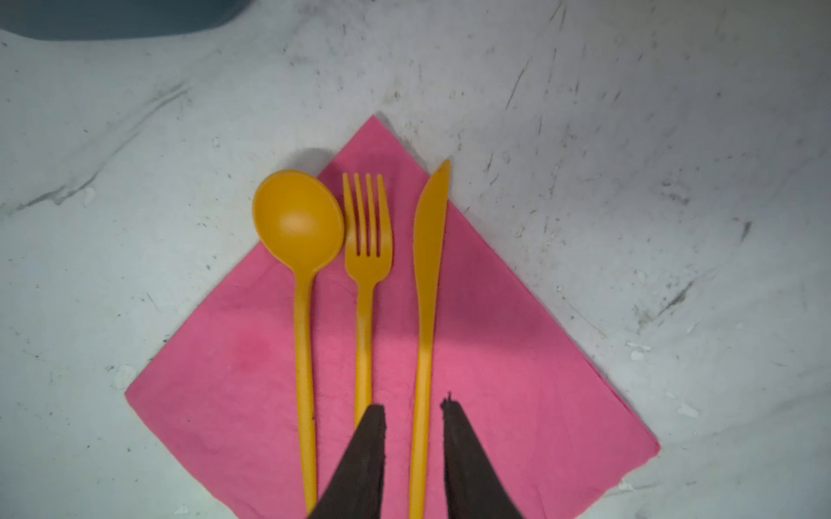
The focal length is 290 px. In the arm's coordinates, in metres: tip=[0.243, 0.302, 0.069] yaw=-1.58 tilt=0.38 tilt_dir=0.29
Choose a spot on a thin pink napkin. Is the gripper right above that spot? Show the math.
Thin pink napkin: pixel (494, 382)
Spot straight below the gripper: (419, 352)
Gap right in the image ≈ 0.036 m
Gap up in the image ≈ -0.015 m
Image right, in the arm's axes = (cos(yaw), sin(yaw)) = (cos(-1.58), sin(-1.58)) = (-0.009, -1.000)
Image up, in the arm's axes = (-sin(yaw), cos(yaw)) = (1.000, -0.009)
Move = gap right × image right + gap up × image up = 0.036 × (-0.009, -1.000) + (-0.015) × (1.000, -0.009) = (-0.015, -0.036) m
Goal = tip + move = (0.243, 0.302) + (-0.015, -0.036) = (0.228, 0.266) m
Distance to move = √((-0.015)² + (-0.036)²) = 0.039 m
Lined up (within 0.02 m)? 0.039 ≥ 0.02, so no
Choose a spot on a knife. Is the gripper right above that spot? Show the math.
Knife: pixel (429, 234)
Spot straight below the gripper: (419, 352)
Gap right in the image ≈ 0.005 m
Gap up in the image ≈ 0.053 m
Image right, in the arm's axes = (cos(yaw), sin(yaw)) = (cos(-1.58), sin(-1.58)) = (-0.009, -1.000)
Image up, in the arm's axes = (-sin(yaw), cos(yaw)) = (1.000, -0.009)
Move = gap right × image right + gap up × image up = 0.005 × (-0.009, -1.000) + 0.053 × (1.000, -0.009) = (0.053, -0.005) m
Goal = tip + move = (0.243, 0.302) + (0.053, -0.005) = (0.296, 0.297) m
Distance to move = √(0.053² + (-0.005)²) = 0.053 m
Lined up (within 0.02 m)? 0.053 ≥ 0.02, so no
